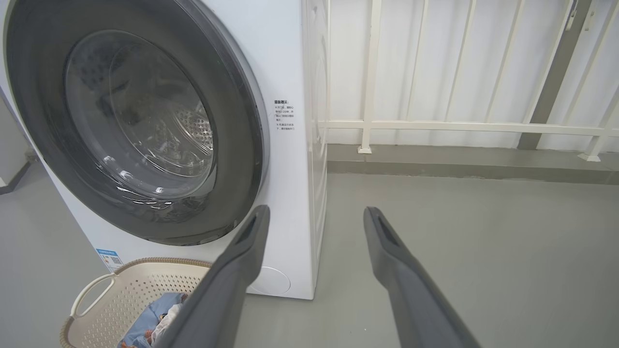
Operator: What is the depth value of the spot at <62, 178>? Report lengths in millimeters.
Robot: 454 mm.
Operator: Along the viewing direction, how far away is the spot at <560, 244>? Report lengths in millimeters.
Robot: It's 700 mm away.
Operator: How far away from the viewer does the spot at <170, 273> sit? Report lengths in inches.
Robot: I'd estimate 22 in.
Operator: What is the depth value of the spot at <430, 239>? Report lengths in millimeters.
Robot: Approximately 759 mm.
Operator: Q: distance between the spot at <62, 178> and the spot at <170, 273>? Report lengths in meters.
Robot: About 0.30 m apart.
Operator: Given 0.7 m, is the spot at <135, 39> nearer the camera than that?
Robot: yep
